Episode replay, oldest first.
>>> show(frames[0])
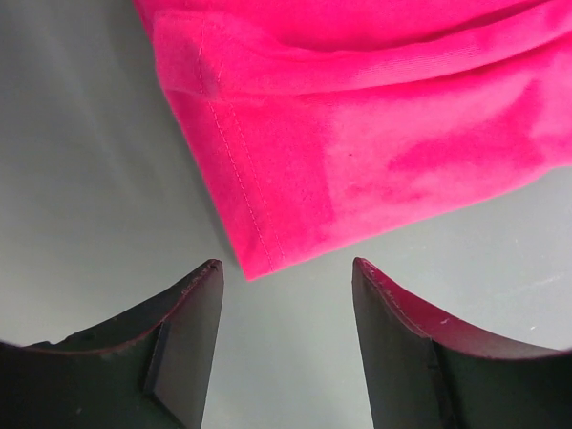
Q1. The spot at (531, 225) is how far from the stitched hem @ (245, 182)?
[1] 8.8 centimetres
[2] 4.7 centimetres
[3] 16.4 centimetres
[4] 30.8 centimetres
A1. [3] 16.4 centimetres

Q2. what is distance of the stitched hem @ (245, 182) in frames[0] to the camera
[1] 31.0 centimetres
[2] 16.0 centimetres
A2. [2] 16.0 centimetres

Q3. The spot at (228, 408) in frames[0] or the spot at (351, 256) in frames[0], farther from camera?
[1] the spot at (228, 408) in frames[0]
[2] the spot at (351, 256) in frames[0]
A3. [1] the spot at (228, 408) in frames[0]

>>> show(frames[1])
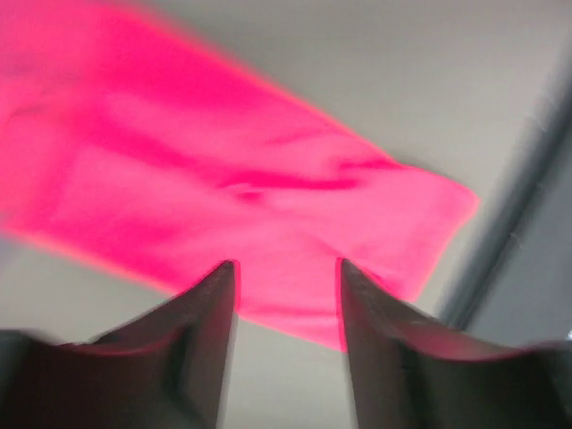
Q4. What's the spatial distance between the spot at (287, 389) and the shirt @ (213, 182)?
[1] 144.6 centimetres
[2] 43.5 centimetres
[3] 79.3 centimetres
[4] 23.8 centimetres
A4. [4] 23.8 centimetres

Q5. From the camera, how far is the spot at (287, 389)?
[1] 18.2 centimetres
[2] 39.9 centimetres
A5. [2] 39.9 centimetres

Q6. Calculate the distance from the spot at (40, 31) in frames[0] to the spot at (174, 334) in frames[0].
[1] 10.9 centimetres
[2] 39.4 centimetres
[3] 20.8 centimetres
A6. [1] 10.9 centimetres

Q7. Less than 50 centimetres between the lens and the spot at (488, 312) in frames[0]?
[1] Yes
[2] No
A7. [1] Yes

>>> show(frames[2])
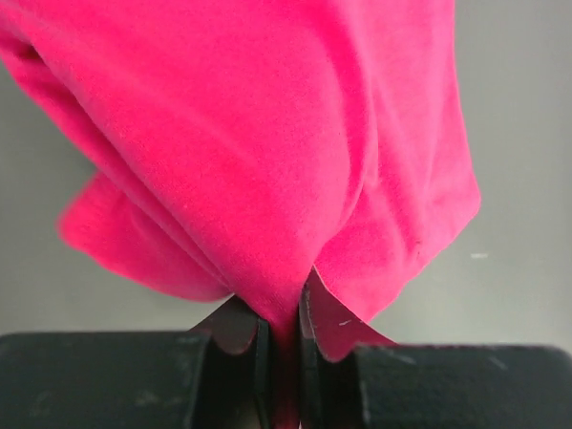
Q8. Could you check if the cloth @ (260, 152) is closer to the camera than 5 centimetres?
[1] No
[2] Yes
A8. [1] No

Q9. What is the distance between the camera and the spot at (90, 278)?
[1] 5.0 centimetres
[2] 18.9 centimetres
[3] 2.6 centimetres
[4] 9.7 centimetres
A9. [2] 18.9 centimetres

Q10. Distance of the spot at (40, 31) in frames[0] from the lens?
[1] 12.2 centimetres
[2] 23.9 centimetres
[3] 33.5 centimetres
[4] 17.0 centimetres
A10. [1] 12.2 centimetres

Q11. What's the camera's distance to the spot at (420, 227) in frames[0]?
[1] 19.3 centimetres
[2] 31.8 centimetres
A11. [1] 19.3 centimetres

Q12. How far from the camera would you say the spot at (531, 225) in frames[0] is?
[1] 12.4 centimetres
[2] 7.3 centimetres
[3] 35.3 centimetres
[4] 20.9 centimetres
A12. [4] 20.9 centimetres

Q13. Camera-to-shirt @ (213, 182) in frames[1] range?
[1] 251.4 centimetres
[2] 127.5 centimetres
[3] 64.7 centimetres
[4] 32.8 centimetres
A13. [4] 32.8 centimetres

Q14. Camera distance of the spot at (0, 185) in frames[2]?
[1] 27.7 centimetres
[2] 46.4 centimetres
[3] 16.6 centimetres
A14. [3] 16.6 centimetres

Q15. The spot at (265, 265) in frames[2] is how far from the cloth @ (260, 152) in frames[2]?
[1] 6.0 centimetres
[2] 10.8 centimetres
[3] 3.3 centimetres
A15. [3] 3.3 centimetres

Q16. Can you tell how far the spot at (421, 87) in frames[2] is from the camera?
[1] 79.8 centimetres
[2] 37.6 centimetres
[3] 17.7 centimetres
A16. [3] 17.7 centimetres

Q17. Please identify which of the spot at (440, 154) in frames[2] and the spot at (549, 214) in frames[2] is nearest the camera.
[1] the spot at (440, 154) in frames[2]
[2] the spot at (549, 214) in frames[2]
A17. [1] the spot at (440, 154) in frames[2]

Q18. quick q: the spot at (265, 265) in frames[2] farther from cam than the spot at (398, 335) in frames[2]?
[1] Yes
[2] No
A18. [2] No

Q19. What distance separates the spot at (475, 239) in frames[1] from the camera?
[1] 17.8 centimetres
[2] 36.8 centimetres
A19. [2] 36.8 centimetres

